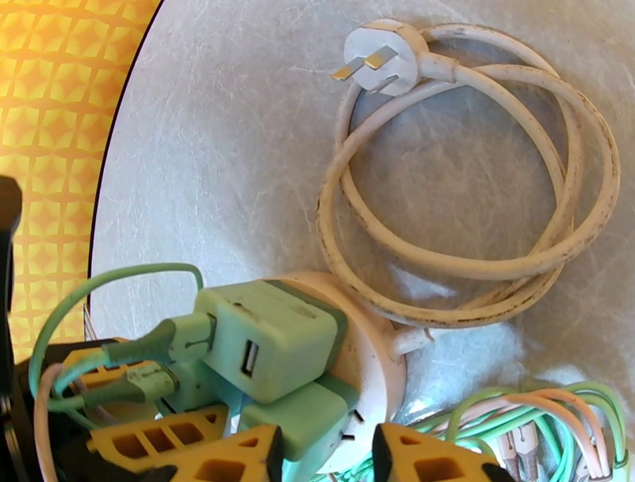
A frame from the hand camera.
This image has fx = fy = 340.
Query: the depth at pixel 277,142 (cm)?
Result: about 18.6 cm
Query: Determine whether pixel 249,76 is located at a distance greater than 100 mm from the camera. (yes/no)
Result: yes
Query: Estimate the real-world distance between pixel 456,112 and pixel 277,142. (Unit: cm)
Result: about 10.4 cm
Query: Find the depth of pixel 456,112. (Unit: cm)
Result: about 12.5 cm
